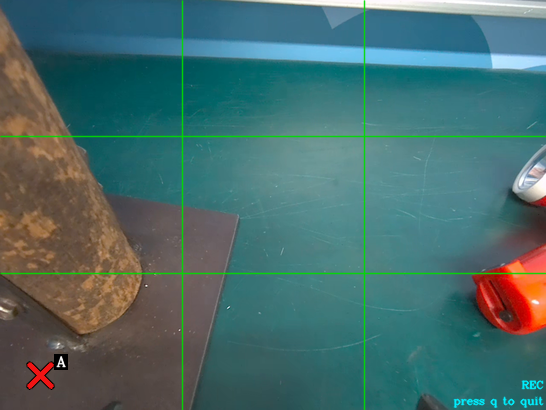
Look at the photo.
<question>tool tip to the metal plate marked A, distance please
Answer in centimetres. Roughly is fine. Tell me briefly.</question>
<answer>roughly 12 centimetres</answer>
